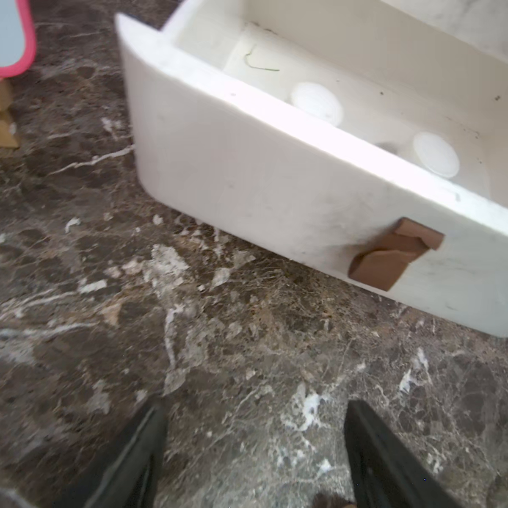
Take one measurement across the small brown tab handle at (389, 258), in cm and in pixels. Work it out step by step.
Physical size ≈ 3.6 cm
Endpoints: (361, 282), (426, 227)
Size in the image = sqrt((426 - 361)^2 + (282 - 227)^2) = 85 px
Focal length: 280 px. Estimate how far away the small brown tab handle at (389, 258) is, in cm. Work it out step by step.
Depth = focal length * physical size / size in the image = 280 * 3.6 / 85 = 11.9 cm
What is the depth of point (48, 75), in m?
0.266
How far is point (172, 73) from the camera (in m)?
0.096
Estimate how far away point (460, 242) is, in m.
0.120
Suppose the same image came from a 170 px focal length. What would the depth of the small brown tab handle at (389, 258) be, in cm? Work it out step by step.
Depth = focal length * physical size / size in the image = 170 * 3.6 / 85 = 7.2 cm
